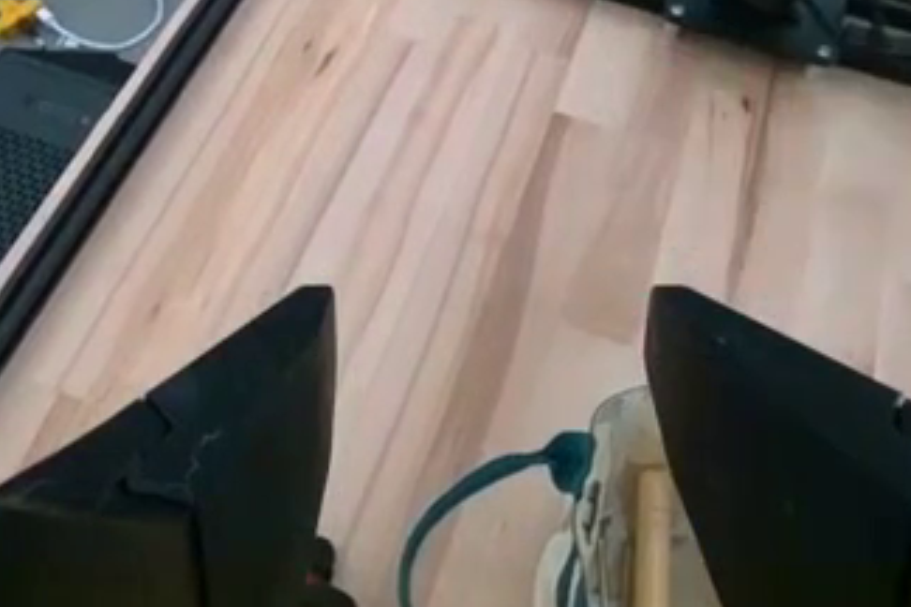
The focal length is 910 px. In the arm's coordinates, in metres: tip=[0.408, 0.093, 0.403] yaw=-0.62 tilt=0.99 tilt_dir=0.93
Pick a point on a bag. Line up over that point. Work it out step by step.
Bag: pixel (560, 591)
Where the gripper would land: below the picture
Error right in the picture ≈ 0.056 m
Error up in the picture ≈ 0.037 m
Picture right, in the arm's axes = (cos(yaw), sin(yaw)) = (cos(-0.62), sin(-0.62)) = (0.814, -0.581)
Picture up, in the arm's axes = (-sin(yaw), cos(yaw)) = (0.581, 0.814)
Move = error right * picture right + error up * picture up = 0.056 * (0.814, -0.581) + 0.037 * (0.581, 0.814) = (0.067, -0.002) m
New position = tip + move = (0.408, 0.093) + (0.067, -0.002) = (0.475, 0.091) m
Length of the move = sqrt(0.067^2 + (-0.002)^2) = 0.067 m
Lined up before moving (within 0.02 m)? 0.067 >= 0.02, so no
